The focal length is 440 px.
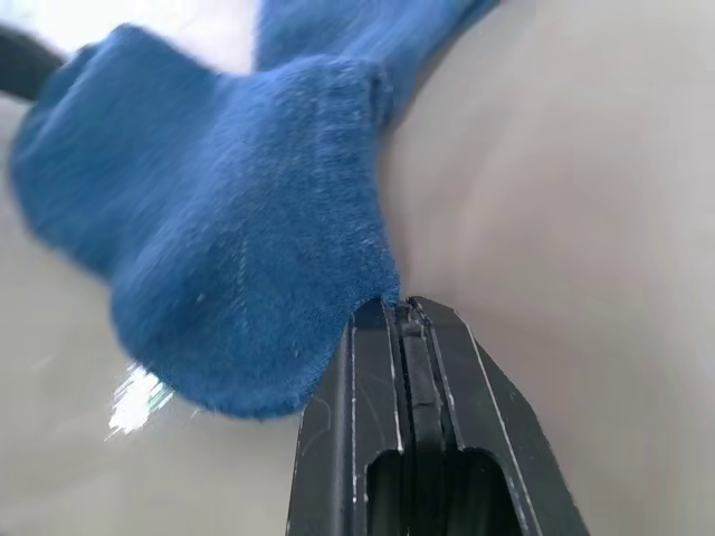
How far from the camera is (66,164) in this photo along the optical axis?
13.4 cm

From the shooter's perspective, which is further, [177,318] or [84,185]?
[84,185]

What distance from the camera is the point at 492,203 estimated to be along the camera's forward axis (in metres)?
0.107

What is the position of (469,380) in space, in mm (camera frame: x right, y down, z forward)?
(18, 17, 66)

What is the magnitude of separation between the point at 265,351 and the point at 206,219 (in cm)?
3.4

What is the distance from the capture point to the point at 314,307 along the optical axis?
10.0 centimetres

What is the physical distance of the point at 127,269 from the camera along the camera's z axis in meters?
0.114

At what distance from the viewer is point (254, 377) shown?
0.327 feet

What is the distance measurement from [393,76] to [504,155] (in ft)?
0.115

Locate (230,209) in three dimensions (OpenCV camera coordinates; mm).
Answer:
(-29, -14, 104)

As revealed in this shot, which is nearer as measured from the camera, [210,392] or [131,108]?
[210,392]

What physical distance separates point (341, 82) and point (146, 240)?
65mm

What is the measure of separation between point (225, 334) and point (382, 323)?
43 mm

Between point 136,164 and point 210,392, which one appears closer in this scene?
point 210,392

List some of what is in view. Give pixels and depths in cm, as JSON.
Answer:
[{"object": "sock", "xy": [223, 223], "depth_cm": 10.4}]

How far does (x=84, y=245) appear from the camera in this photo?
0.416 feet

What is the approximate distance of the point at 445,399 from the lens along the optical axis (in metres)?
0.063

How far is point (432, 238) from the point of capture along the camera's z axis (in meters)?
0.109
